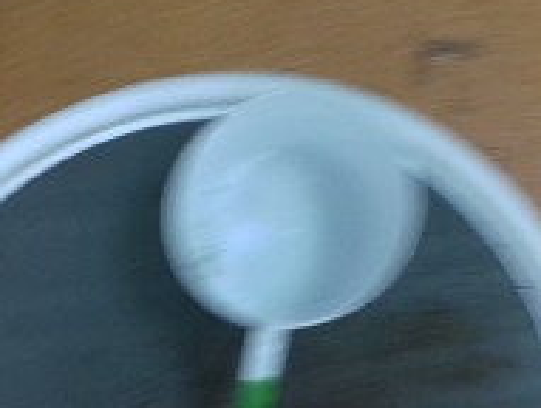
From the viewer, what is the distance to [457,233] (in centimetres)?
34.3

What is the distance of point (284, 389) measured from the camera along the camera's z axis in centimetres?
33.1

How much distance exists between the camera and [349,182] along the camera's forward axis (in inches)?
12.31

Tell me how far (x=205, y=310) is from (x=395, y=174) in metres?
0.104

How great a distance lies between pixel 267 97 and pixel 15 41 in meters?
0.318

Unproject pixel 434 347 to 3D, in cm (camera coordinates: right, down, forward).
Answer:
(6.5, 5.6, 33.5)

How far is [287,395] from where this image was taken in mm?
331

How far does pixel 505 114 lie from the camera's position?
0.536 meters

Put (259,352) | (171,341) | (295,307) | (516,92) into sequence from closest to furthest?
1. (259,352)
2. (295,307)
3. (171,341)
4. (516,92)

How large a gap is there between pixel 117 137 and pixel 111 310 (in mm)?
68

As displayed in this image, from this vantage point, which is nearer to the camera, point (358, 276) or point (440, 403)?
point (358, 276)

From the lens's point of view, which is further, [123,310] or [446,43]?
[446,43]

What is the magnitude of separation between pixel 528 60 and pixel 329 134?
28.8 centimetres

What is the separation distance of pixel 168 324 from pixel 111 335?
2.1cm

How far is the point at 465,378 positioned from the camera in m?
0.333

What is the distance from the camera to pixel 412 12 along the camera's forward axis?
1.798 ft

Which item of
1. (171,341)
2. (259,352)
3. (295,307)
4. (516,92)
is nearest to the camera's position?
(259,352)

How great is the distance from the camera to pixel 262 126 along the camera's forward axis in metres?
0.298

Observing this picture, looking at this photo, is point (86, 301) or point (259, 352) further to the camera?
point (86, 301)

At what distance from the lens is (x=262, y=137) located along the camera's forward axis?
0.312 m

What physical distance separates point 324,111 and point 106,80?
28.0 cm

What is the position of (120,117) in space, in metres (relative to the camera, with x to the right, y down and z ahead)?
(-0.058, -0.033, 0.344)

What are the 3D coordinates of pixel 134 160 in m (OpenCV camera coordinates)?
(-0.053, -0.017, 0.346)
